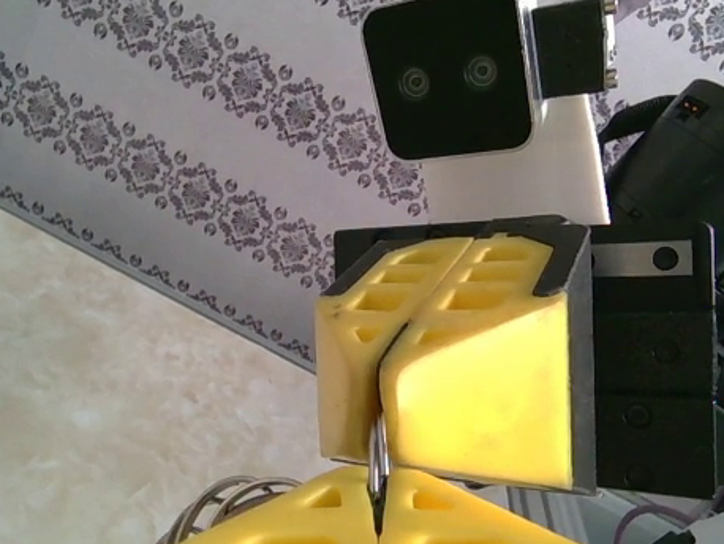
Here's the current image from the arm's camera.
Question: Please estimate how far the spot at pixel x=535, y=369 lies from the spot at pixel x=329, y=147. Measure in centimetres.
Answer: 55.2 cm

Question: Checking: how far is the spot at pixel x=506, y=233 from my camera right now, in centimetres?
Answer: 14.6 cm

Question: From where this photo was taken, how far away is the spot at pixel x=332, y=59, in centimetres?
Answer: 60.0 cm

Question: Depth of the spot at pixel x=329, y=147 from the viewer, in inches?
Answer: 24.9 in

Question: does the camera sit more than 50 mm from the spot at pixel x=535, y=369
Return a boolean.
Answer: true

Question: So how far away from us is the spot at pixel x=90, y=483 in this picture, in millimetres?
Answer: 403 mm

